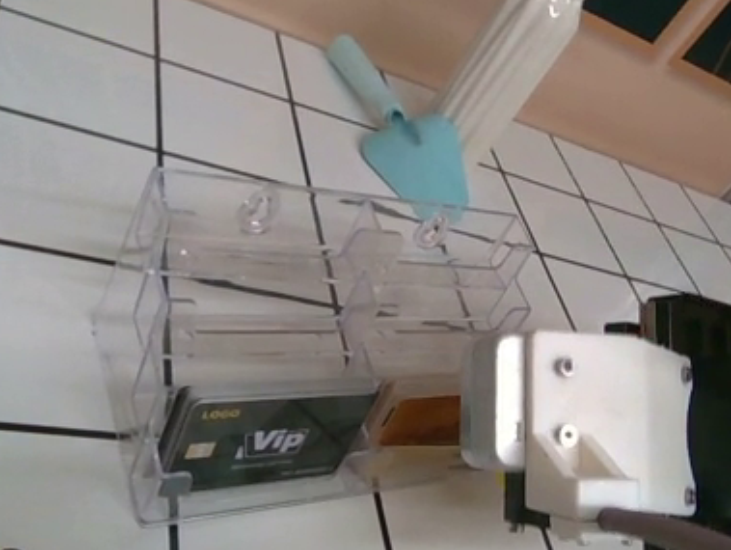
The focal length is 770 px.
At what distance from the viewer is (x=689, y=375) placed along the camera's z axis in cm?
25.0

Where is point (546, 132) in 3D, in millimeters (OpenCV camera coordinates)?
(185, -145, 777)

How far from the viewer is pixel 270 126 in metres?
0.538

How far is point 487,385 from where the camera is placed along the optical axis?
0.737ft

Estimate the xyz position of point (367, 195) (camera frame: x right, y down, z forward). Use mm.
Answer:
(2, -53, 523)

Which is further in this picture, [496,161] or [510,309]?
[496,161]

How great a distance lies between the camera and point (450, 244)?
544 mm

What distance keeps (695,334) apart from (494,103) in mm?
335

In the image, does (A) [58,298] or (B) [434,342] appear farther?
(B) [434,342]

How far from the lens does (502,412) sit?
0.711 feet

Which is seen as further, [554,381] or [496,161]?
[496,161]

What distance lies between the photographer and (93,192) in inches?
16.26

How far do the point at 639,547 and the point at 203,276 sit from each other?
0.947 feet

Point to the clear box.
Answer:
(284, 327)

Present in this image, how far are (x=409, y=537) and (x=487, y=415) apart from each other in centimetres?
15.6

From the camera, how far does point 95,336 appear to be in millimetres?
350

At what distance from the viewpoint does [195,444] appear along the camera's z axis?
29.7cm

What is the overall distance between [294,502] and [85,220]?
0.180 metres
